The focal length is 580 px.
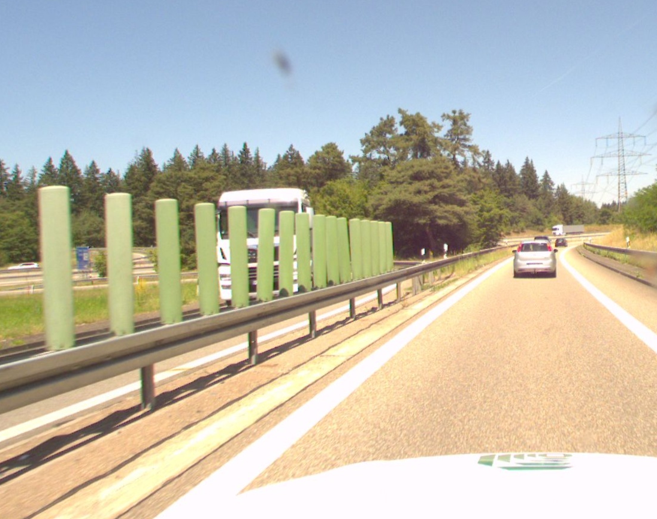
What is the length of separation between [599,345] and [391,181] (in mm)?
46223

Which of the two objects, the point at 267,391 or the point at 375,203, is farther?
the point at 375,203

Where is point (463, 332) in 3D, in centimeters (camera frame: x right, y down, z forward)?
(216, 118, 926)

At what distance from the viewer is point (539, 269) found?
19836 millimetres

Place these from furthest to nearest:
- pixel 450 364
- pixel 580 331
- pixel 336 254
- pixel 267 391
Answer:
1. pixel 336 254
2. pixel 580 331
3. pixel 450 364
4. pixel 267 391

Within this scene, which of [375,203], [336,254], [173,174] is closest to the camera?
[336,254]

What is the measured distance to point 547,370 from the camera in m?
6.26

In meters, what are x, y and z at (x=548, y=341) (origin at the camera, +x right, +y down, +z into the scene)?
(3.14, 1.20, 7.97)

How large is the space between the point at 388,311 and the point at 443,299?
2.38 metres

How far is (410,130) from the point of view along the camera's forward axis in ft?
185

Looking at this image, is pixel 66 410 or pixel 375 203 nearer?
pixel 66 410

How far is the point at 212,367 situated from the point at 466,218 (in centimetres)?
4152

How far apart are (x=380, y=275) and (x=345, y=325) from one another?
8.08ft

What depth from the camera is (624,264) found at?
25.2 m

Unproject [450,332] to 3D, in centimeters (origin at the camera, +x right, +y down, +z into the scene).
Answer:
(199, 120, 948)

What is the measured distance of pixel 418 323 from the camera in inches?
430

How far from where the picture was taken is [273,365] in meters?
7.62

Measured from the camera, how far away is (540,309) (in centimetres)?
1155

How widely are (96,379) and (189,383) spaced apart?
6.16ft

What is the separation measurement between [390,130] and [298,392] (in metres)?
55.8

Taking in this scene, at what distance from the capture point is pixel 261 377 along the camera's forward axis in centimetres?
707

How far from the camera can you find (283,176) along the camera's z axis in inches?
3299
